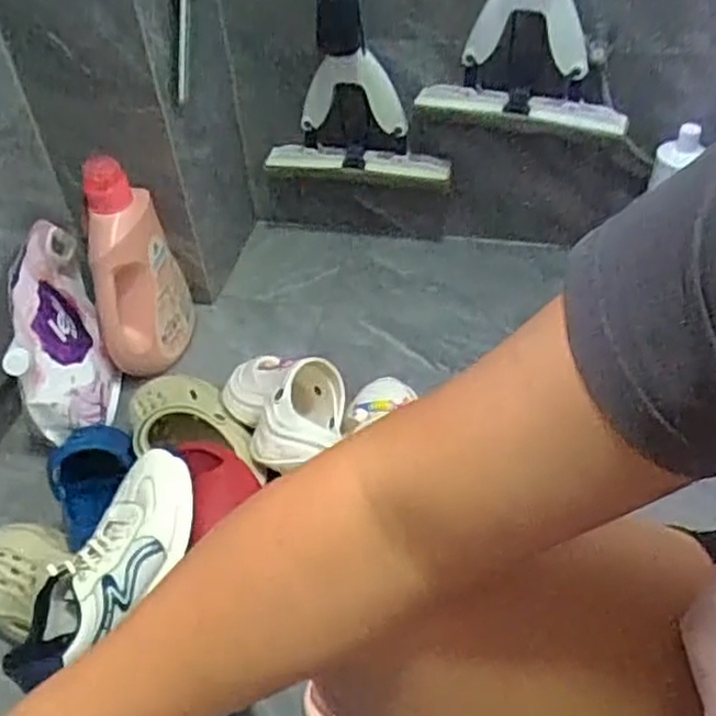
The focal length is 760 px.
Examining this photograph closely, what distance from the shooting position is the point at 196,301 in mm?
1298

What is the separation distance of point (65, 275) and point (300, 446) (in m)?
0.515

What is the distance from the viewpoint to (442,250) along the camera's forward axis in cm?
139.8

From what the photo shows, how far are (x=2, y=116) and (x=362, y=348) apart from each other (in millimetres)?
620

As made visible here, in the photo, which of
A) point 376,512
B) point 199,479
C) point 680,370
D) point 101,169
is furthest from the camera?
point 101,169

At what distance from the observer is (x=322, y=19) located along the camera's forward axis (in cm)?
101.2

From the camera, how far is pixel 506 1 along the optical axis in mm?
1077

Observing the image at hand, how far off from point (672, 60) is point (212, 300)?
832 mm

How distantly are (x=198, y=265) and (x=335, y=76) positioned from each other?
1.340 feet

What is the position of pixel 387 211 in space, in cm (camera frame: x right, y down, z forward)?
(5.3, -26.6, 138.9)

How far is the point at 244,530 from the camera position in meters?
0.353

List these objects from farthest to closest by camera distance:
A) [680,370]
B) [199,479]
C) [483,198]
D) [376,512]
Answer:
[483,198]
[199,479]
[376,512]
[680,370]

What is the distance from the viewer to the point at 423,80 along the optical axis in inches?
57.54

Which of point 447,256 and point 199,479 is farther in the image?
point 447,256

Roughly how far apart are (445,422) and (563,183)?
105.9 cm

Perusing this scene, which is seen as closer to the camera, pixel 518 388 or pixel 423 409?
pixel 518 388

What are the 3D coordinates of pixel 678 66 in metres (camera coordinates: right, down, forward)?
(0.494, -0.450, 1.179)

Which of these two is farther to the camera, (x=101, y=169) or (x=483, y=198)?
(x=483, y=198)

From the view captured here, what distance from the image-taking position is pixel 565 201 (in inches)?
52.03

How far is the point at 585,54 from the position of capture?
1095 mm

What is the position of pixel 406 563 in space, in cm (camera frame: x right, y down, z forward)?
(2.2, 9.4, 34.9)

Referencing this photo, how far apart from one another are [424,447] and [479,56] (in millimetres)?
947

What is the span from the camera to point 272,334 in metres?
1.311
